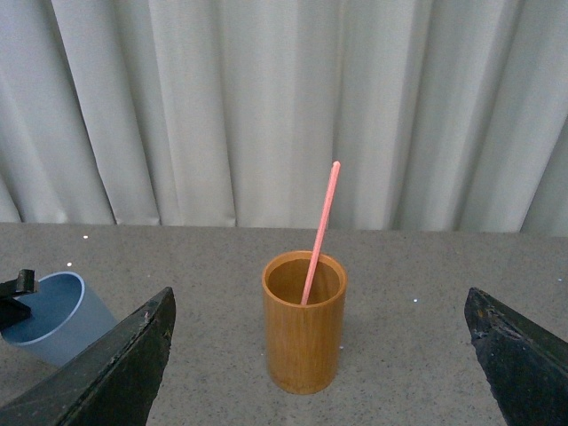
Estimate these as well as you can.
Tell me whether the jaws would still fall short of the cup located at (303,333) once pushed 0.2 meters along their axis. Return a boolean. False
